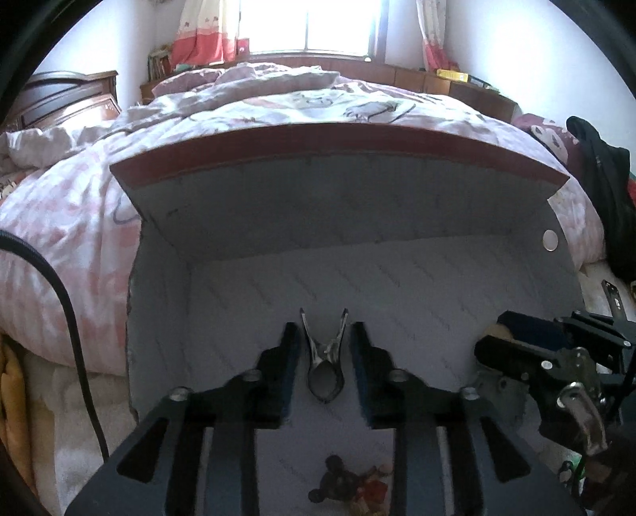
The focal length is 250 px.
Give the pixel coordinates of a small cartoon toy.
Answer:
(346, 482)

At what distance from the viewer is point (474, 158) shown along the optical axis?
0.094 meters

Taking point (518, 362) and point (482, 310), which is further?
point (482, 310)

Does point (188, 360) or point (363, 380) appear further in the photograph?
point (188, 360)

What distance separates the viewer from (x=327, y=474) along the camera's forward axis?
0.091m

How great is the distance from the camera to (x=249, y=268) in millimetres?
145

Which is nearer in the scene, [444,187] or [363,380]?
[363,380]

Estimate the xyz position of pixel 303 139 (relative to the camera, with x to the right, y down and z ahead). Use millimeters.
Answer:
(-7, -45, 79)

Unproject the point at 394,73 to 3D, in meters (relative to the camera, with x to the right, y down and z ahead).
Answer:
(0.660, -1.785, 1.652)

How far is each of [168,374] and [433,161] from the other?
0.162 metres

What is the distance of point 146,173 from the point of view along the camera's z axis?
0.230ft

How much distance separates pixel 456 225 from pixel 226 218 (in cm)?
15.1

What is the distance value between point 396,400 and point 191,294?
0.126 metres

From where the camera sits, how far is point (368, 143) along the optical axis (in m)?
0.084

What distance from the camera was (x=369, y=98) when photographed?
26.5cm

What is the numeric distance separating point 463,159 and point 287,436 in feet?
0.544

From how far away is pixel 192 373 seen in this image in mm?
114

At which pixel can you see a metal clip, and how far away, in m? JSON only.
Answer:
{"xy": [324, 361], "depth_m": 0.119}

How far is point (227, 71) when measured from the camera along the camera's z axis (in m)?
0.589
